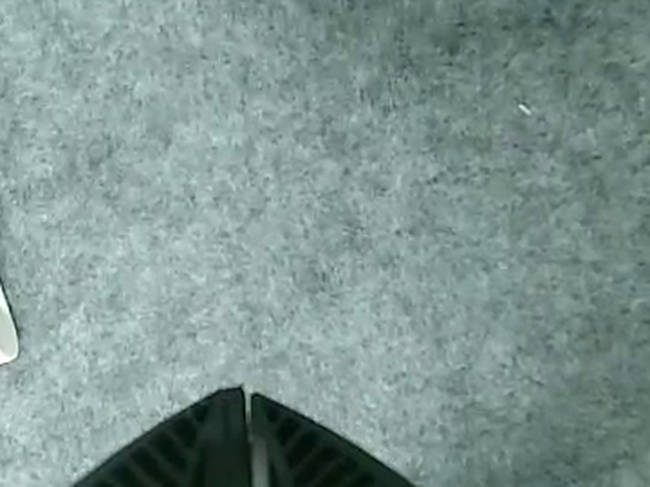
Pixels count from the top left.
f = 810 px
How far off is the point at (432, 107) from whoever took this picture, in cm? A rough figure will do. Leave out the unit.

20

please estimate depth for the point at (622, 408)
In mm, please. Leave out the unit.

229

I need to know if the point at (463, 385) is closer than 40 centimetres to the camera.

yes

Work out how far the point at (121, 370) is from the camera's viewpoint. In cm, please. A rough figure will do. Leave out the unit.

22

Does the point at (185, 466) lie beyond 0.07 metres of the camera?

yes

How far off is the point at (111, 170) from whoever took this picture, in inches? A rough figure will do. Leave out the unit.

8

